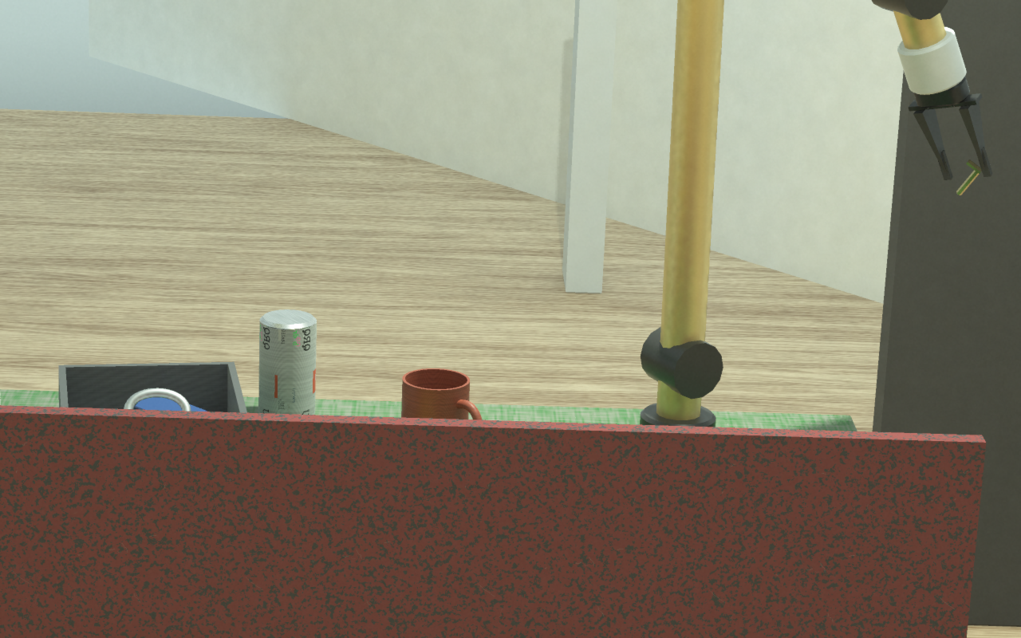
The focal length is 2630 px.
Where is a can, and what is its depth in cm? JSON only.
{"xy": [287, 362], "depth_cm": 303.3}
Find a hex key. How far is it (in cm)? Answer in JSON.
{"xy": [971, 177], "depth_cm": 315.5}
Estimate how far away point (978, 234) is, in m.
4.058
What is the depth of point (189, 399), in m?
3.031
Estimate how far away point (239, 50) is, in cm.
761.0
